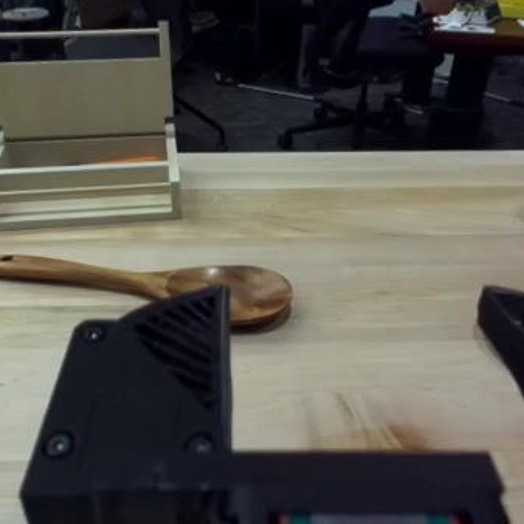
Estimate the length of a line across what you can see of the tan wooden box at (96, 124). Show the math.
Real size ≈ 17.5 cm
Edge pixels: (4, 128), (171, 121)
Size in pixels = √((171 - 4)² + (128 - 121)²) = 167 px
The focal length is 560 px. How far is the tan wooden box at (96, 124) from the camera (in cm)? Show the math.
Depth = focal length · real size / size in pixels = 560 · 17.5 / 167 = 58.7 cm
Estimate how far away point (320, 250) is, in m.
0.490
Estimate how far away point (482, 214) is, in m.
0.533
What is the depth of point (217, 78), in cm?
341.4
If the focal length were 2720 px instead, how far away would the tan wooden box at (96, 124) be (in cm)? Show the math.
Depth = focal length · real size / size in pixels = 2720 · 17.5 / 167 = 285.0 cm
